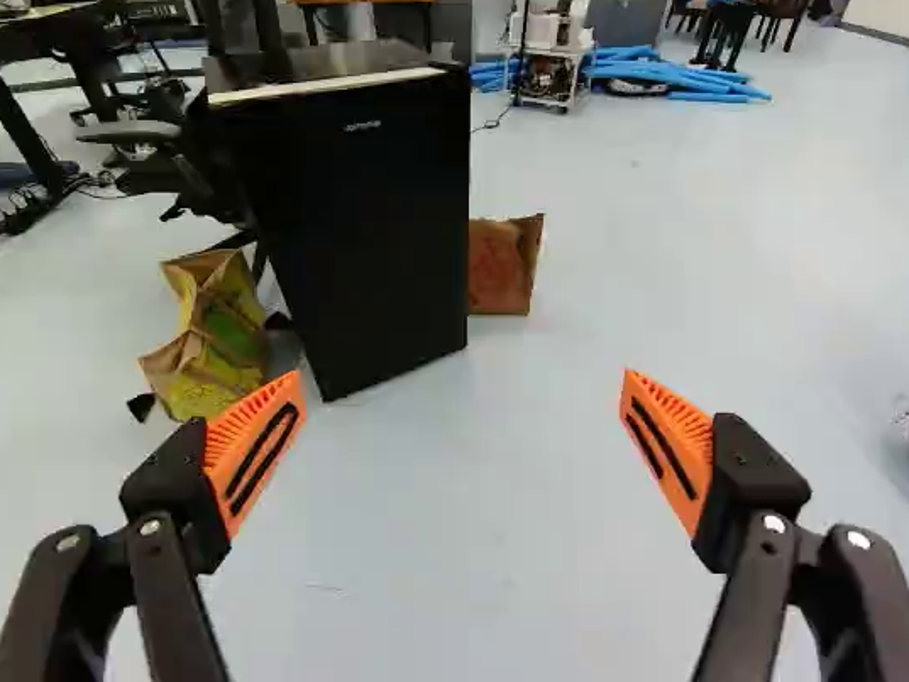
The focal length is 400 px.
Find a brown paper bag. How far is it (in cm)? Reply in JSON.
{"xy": [503, 249], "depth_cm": 129.1}
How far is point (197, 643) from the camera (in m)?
0.079
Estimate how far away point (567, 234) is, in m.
1.783
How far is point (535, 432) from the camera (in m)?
1.072
